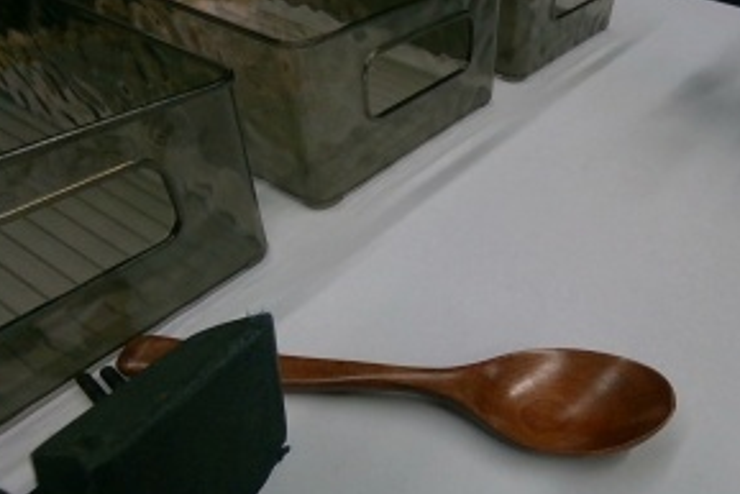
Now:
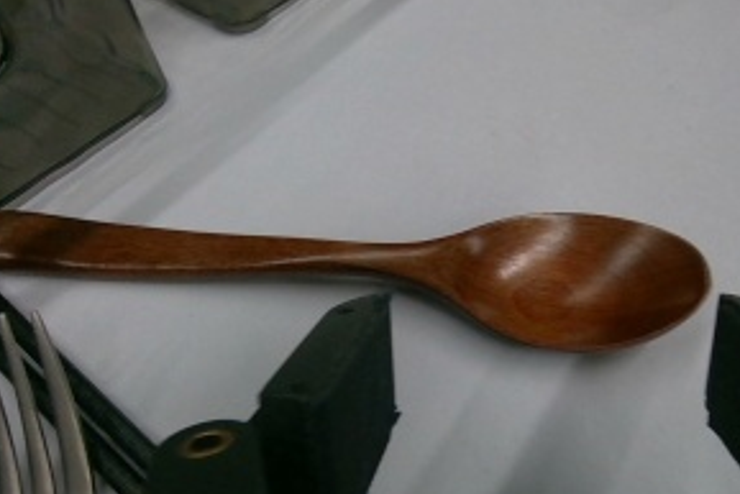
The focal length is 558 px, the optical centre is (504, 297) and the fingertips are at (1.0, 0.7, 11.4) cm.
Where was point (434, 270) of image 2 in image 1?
[460, 389]
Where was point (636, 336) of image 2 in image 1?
[616, 444]
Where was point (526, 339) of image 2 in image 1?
[529, 444]
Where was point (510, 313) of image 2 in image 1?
[518, 425]
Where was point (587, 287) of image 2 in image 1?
[579, 407]
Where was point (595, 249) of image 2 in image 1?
[586, 377]
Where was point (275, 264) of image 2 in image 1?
[340, 380]
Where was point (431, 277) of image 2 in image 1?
[457, 394]
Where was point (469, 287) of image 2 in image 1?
[486, 403]
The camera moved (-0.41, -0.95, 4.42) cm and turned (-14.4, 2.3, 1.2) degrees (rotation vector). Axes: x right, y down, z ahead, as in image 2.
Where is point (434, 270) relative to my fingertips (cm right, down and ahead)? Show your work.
Same point in image 1: (460, 389)
Lens distortion: small, but the parallax is too slight for a reliable depth
Depth: about 14.8 cm
Right of the camera = (x - centre x) * depth / focal length = (434 - 504) * 14.8 / 558 = -1.9 cm
Down from the camera = (y - centre y) * depth / focal length = (270 - 297) * 14.8 / 558 = -0.7 cm
Offset = (right, down, depth) - fingertips = (-1.9, -0.7, 14.8) - (1.0, 0.7, 11.4) = (-2.9, -1.4, 3.4) cm
If I closed now, would that point be between the fingertips? no
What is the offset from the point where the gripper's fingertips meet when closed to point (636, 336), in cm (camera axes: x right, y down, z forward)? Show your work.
Same point in image 1: (616, 444)
Lens distortion: small
With the camera's turn undone = (616, 444) rotated by (14.4, -2.3, -1.2) degrees = (591, 298)
Disparity in x = 591 - 636 = -45 px
Pixels from centre = 591 - 504 = 87 px
Depth = (focal length * move right - pixels from centre * move ahead) / disparity = (558 * (-0.41) - 87 * 4.42) / (-45) = (-228.78 - 384.54) / (-45) = -613.32 / (-45) = 13.6 cm
Right of the camera = (x - centre x) * depth / focal length = (636 - 504) * 13.6 / 558 = 3.2 cm
Down from the camera = (y - centre y) * depth / focal length = (336 - 297) * 13.6 / 558 = 1.0 cm
Offset = (right, down, depth) - fingertips = (3.2, 1.0, 13.6) - (1.0, 0.7, 11.4) = (2.2, 0.3, 2.2) cm
If I closed now, would that point be between the fingertips? no
